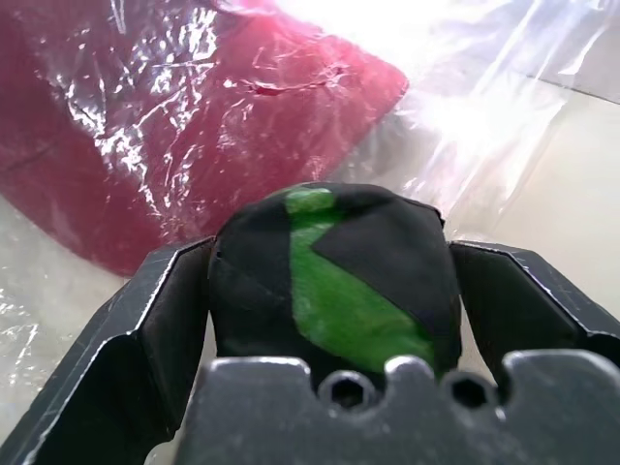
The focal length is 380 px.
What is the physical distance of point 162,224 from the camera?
0.325 feet

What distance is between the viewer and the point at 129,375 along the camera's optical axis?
60mm

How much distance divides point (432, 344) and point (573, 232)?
7.8 centimetres

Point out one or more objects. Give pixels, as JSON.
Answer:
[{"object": "film", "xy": [484, 116]}]

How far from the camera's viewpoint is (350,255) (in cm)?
7.8

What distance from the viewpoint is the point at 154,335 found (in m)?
0.063

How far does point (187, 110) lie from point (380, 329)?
0.248ft

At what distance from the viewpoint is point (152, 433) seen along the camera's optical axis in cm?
6.4

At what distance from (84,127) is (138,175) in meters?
0.025

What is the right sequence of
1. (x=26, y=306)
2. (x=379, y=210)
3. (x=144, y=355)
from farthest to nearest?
1. (x=26, y=306)
2. (x=379, y=210)
3. (x=144, y=355)

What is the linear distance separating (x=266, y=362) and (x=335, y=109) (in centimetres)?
8.7

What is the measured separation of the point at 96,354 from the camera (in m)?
0.056

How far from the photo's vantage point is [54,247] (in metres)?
0.116

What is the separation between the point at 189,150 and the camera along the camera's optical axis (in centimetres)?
10.3

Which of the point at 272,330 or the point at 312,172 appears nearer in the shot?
the point at 272,330

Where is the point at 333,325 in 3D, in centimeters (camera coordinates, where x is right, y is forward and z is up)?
(0.6, 7.3, -1.8)

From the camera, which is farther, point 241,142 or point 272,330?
point 241,142

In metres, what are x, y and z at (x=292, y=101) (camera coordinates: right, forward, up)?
(-0.004, 0.111, 0.038)
